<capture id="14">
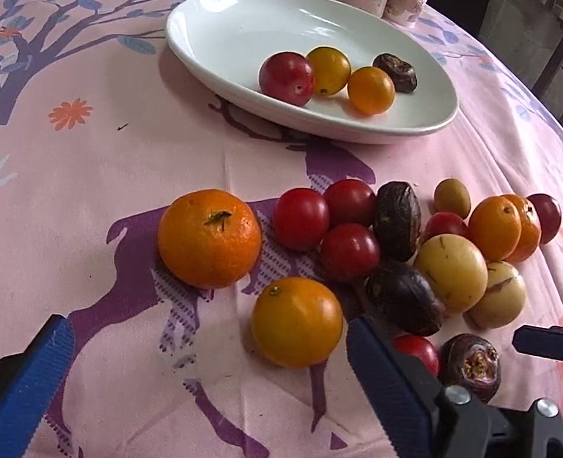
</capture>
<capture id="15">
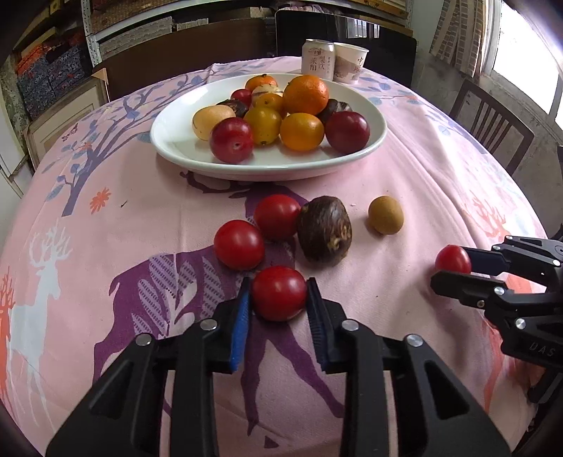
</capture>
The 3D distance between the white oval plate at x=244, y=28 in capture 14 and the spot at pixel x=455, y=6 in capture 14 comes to one hundred thirty-seven centimetres.
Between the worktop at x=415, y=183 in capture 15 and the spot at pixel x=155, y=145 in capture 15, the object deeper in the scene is the worktop at x=415, y=183 in capture 15.
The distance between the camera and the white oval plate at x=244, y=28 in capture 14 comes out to thirty-two centimetres.
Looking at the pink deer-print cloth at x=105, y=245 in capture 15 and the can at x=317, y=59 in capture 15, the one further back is the can.
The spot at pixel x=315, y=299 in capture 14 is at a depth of fourteen centimetres.
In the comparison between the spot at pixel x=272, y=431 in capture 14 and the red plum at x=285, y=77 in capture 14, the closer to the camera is the spot at pixel x=272, y=431 in capture 14.
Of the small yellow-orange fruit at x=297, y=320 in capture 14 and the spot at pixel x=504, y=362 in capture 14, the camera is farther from the spot at pixel x=504, y=362 in capture 14.
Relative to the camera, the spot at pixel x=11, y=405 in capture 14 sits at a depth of six centimetres.
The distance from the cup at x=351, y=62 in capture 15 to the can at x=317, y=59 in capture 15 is seven centimetres.
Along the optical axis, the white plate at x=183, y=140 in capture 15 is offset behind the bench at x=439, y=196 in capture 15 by three centimetres.
